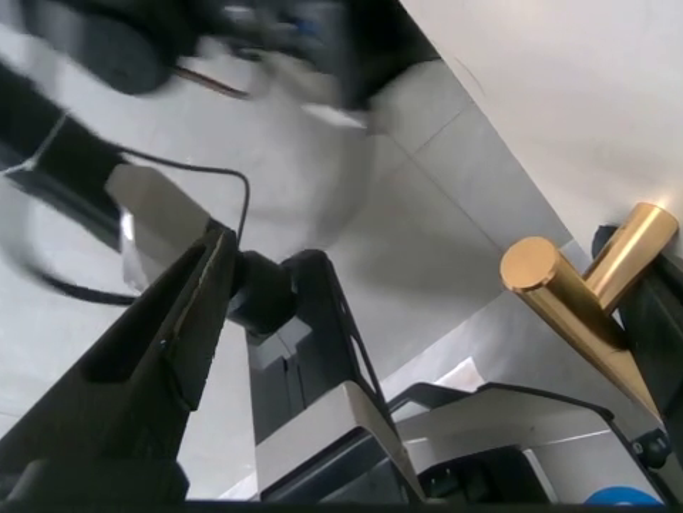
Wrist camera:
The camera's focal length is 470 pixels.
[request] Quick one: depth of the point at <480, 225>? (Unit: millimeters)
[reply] 729
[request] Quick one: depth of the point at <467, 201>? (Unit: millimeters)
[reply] 692
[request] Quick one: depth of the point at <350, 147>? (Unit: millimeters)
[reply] 628
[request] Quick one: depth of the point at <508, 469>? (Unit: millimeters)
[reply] 537
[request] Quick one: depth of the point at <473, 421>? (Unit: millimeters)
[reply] 595
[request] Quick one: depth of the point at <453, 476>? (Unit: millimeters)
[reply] 576
